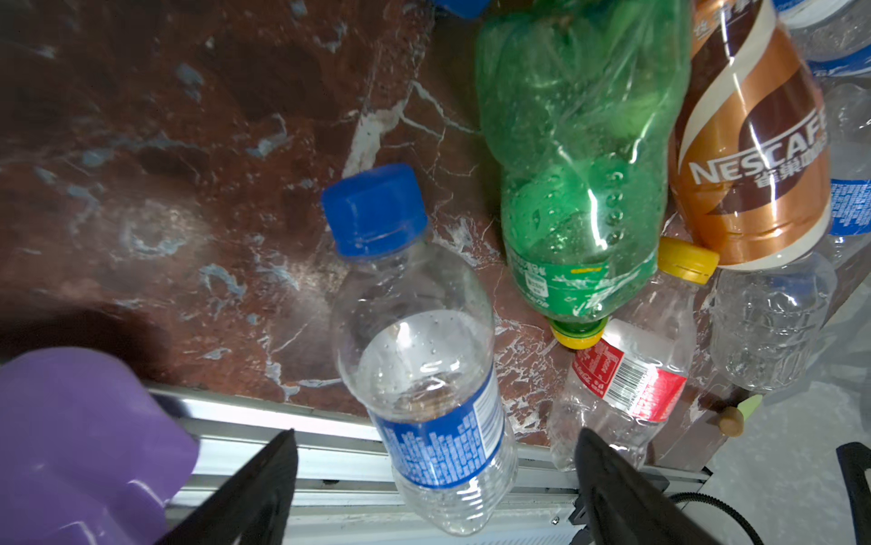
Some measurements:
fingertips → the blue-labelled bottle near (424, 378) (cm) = 2
